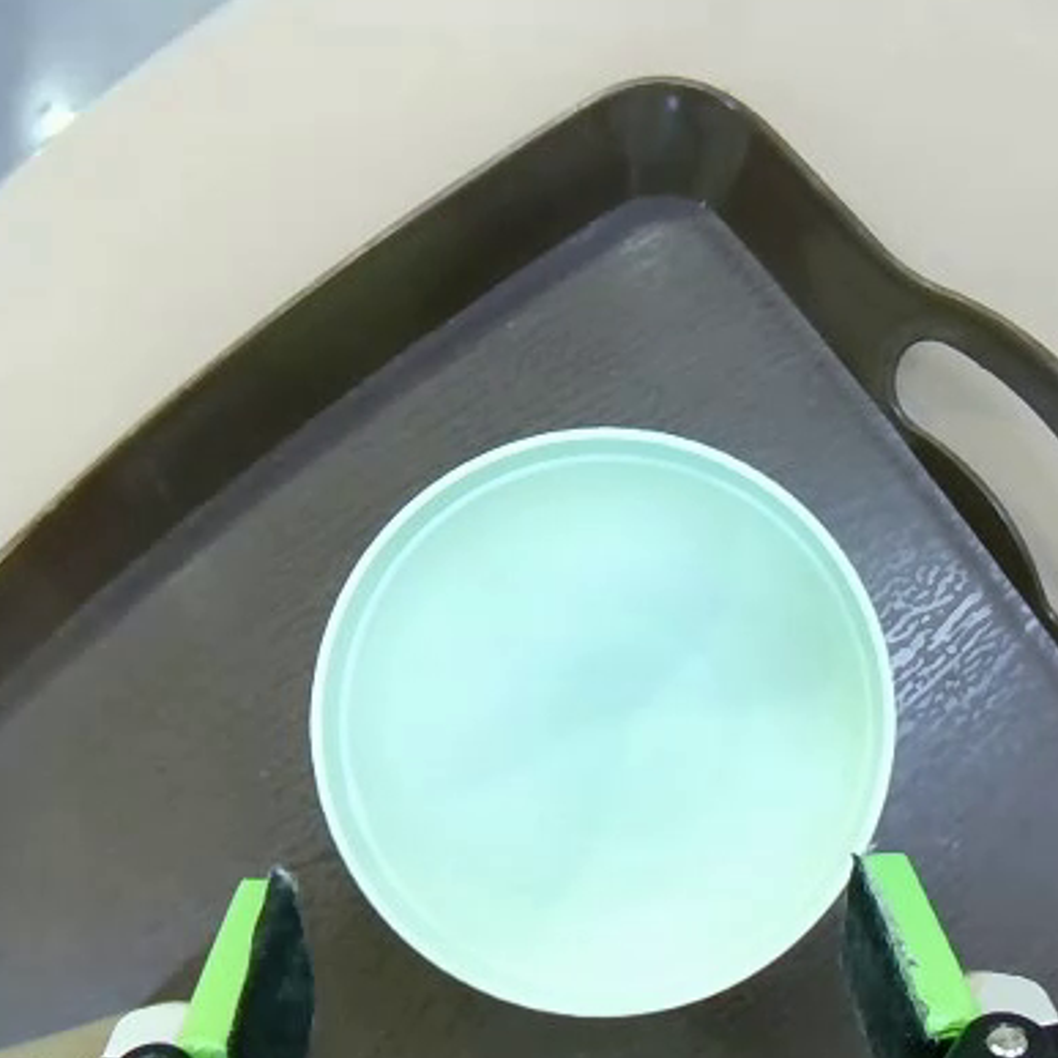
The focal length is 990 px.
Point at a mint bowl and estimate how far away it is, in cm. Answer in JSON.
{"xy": [602, 717], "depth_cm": 19.3}
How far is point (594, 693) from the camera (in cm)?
19.3
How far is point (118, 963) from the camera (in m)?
0.243
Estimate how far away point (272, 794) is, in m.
0.245
